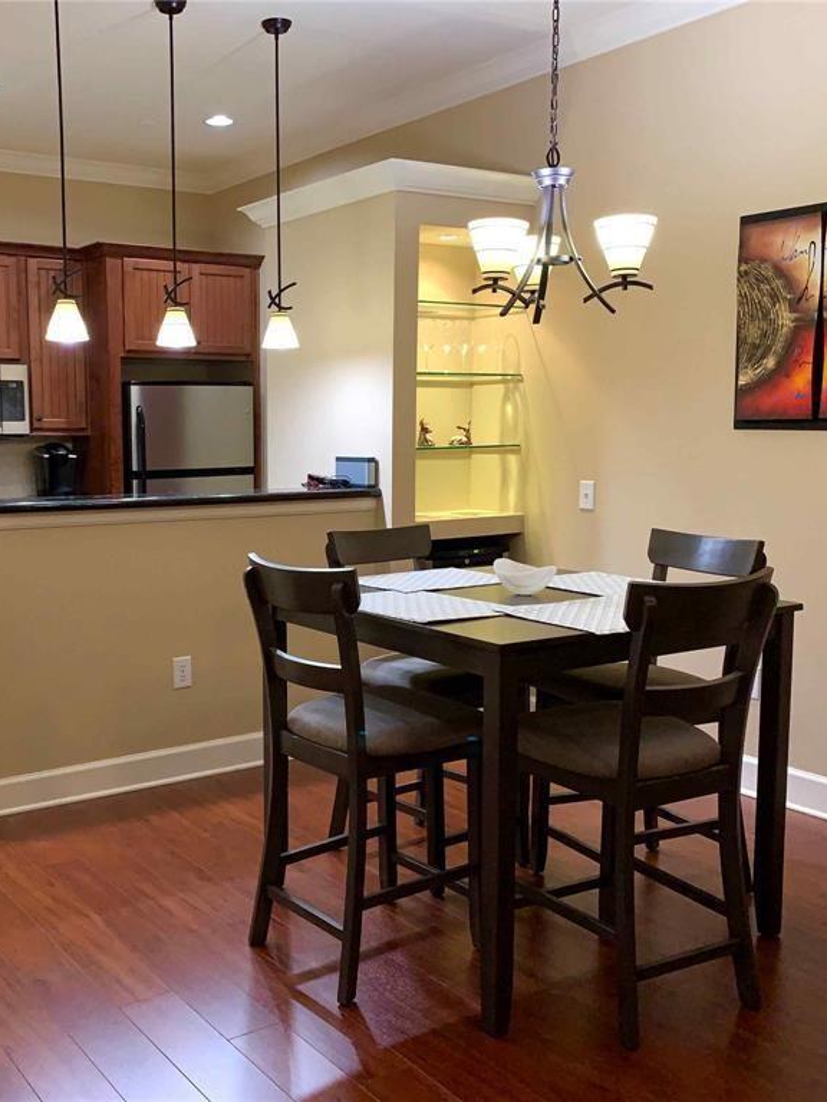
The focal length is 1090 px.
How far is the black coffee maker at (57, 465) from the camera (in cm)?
619.9
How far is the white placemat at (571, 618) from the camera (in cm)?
272.5
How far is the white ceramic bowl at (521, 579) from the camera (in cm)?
300.6
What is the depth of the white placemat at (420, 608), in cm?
281.4
